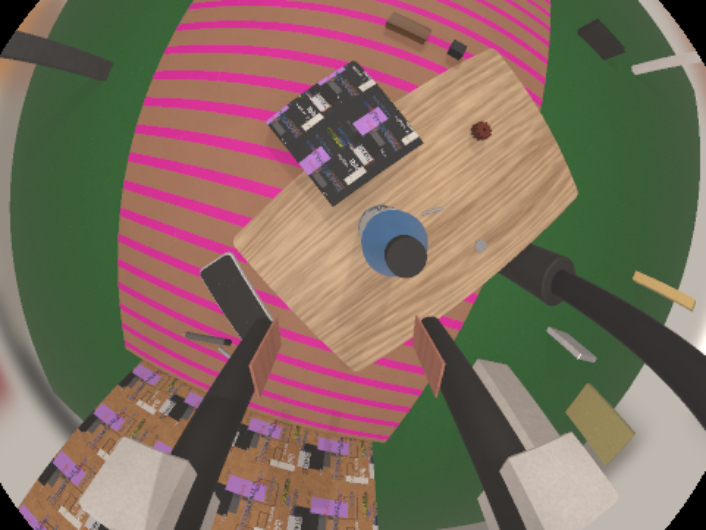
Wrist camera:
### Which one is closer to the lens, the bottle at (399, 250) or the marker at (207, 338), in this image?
bottle

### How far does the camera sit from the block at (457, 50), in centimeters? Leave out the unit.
24.1

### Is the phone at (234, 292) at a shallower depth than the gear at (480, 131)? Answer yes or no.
no

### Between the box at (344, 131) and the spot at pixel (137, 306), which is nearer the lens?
box at (344, 131)

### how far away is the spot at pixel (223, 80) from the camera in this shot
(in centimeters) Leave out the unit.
26.7

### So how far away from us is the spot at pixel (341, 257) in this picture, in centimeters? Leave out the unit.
34.2

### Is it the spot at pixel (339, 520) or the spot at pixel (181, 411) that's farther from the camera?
spot at pixel (181, 411)

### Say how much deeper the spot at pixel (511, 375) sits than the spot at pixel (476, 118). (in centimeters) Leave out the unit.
103.0

